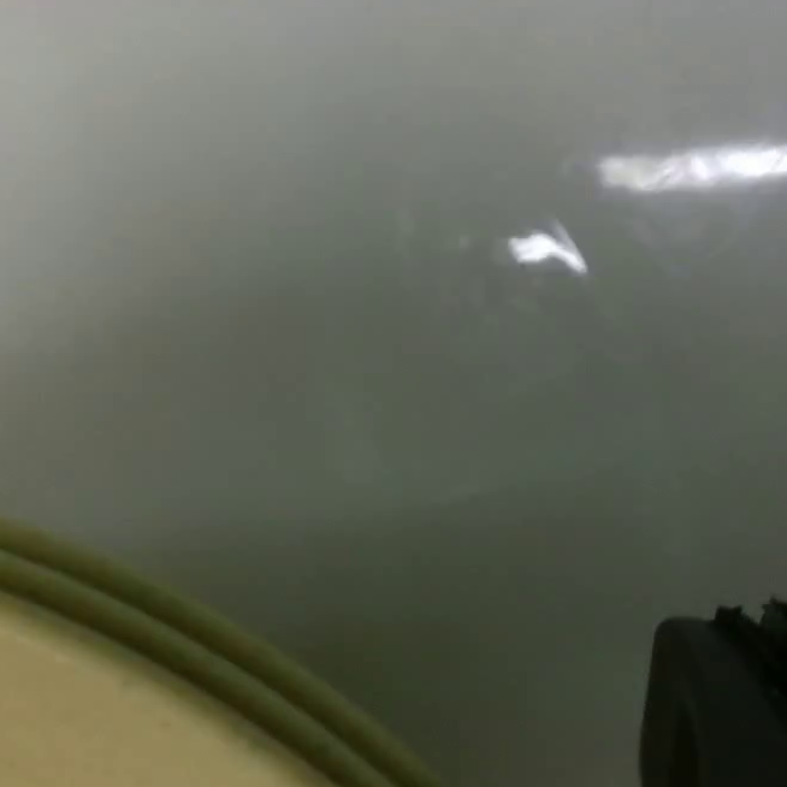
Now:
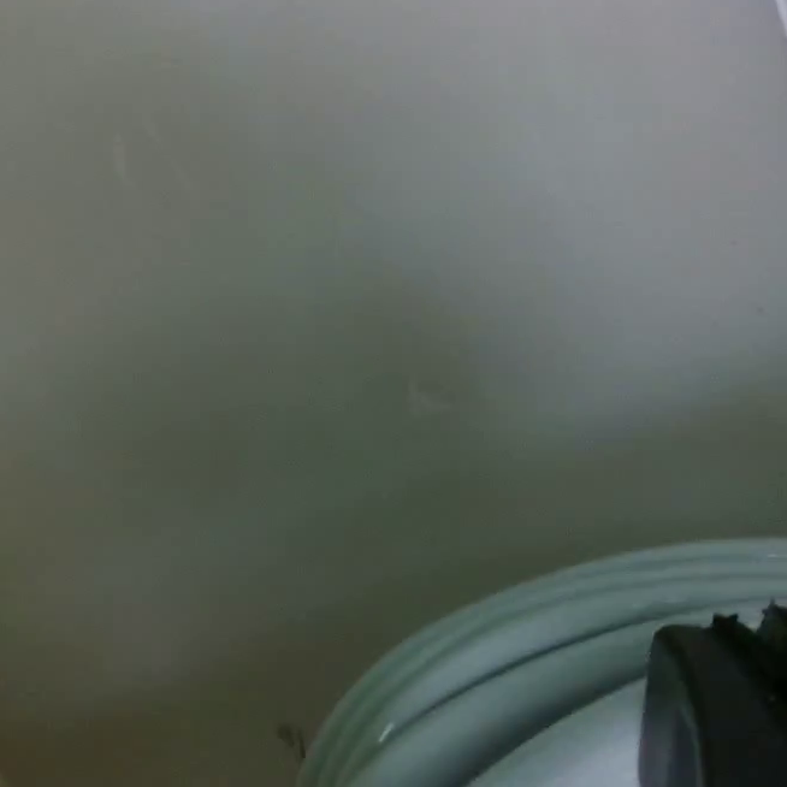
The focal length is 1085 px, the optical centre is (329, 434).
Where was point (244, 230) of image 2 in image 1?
hidden
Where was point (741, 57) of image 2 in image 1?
out of view
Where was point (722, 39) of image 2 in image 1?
out of view
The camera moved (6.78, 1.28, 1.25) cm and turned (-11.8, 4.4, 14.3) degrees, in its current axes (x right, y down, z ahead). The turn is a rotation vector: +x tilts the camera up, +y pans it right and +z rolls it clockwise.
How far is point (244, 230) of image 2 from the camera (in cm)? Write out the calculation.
Match in image 1: hidden, so can't triangulate
Estimated depth ≈ 16.8 cm
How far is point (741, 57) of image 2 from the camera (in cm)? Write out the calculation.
Match in image 1: out of view, so can't triangulate
Estimated depth ≈ 15.8 cm
